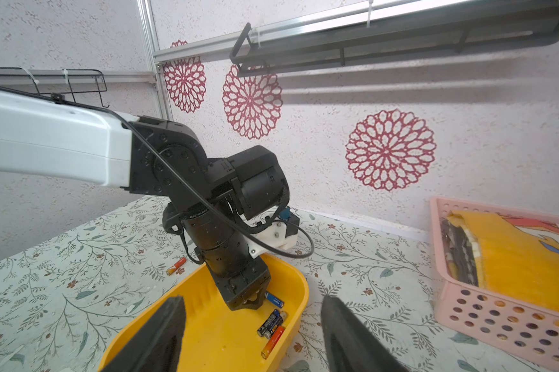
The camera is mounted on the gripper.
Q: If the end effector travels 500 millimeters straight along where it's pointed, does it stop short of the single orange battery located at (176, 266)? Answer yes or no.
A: no
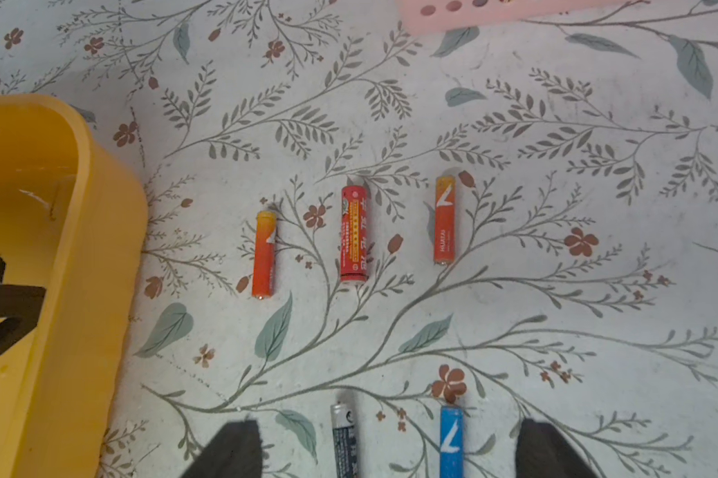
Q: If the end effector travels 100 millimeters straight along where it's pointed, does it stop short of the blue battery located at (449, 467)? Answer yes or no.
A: no
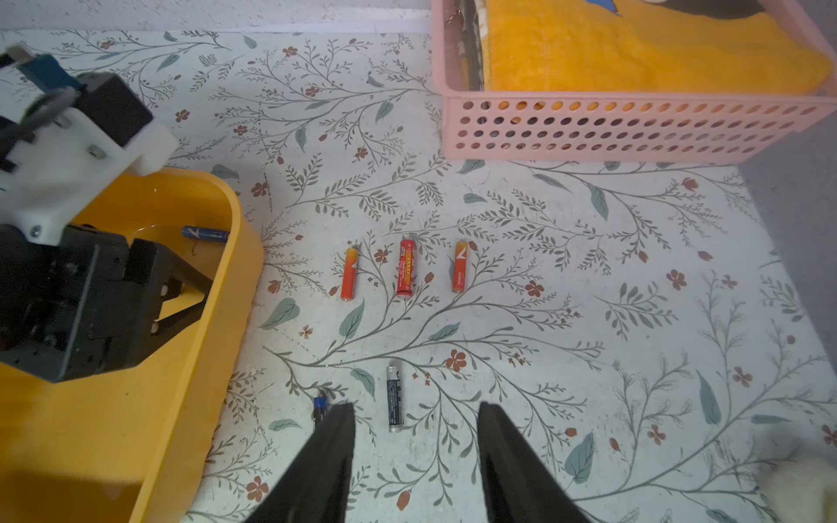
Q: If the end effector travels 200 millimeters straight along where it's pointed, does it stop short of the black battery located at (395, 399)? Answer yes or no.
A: no
